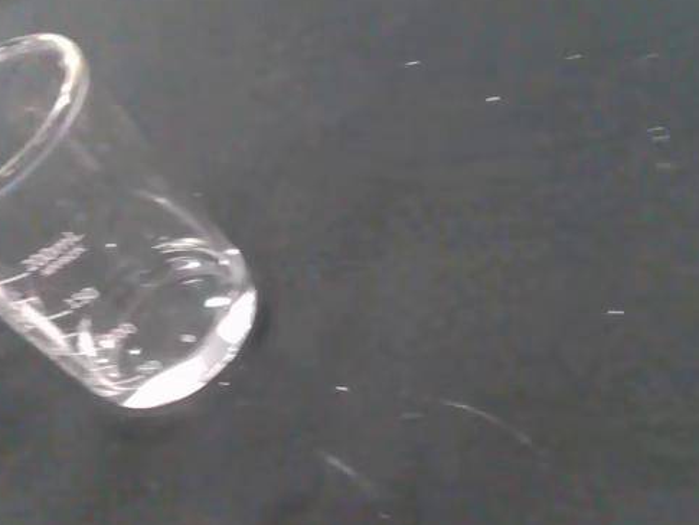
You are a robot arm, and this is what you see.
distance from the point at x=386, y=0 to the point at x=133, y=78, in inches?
About 5.0 inches apart.
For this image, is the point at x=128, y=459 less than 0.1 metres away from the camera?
no
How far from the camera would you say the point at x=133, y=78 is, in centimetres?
Estimated at 41.8 centimetres.
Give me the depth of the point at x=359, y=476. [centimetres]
Estimated at 23.3 centimetres.
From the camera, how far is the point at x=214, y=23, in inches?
I'd estimate 16.6 inches.
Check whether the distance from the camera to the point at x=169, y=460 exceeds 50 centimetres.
no
